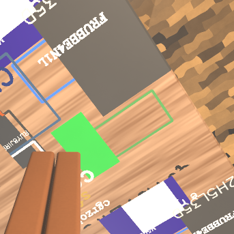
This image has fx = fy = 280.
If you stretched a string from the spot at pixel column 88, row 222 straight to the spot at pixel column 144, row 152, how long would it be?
That's roughly 9.8cm.
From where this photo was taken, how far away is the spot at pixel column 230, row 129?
134.2cm.
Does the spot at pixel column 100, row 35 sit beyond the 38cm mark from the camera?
no
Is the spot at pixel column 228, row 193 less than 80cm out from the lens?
yes
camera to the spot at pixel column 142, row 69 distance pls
25.0cm, roughly.
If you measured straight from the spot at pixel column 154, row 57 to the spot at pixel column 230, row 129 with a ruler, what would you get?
That's roughly 119.3cm.
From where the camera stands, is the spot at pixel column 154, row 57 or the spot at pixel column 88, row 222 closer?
The spot at pixel column 154, row 57 is in front.
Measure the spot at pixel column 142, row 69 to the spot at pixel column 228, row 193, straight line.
My estimate is 16.2cm.
